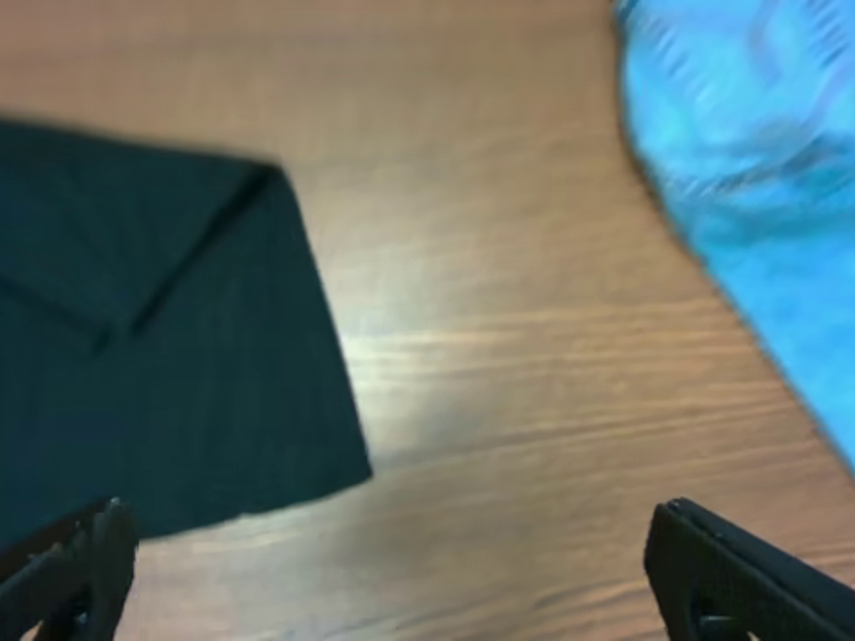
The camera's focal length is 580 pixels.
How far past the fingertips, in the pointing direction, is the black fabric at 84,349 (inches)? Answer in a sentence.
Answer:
Depth-wise, along the approach, the black fabric at 84,349 lies in front of the fingers by 9.2 in.
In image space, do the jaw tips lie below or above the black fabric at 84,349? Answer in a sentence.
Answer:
The jaw tips appear below the black fabric at 84,349 in the image.
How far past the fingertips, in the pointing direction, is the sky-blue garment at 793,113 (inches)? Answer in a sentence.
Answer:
Depth-wise, along the approach, the sky-blue garment at 793,113 lies in front of the fingers by 12.9 in.
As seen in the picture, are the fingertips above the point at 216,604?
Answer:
Yes.
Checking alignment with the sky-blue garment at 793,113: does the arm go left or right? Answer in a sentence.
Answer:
Relative to the end effector, the sky-blue garment at 793,113 falls on the right.
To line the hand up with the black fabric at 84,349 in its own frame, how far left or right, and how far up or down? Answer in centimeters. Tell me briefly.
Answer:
Go 18.6 cm to the left and 9.0 cm down.
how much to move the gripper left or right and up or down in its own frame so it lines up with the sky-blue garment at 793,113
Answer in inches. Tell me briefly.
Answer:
It's 10.3 in to the right and 1.5 in up.
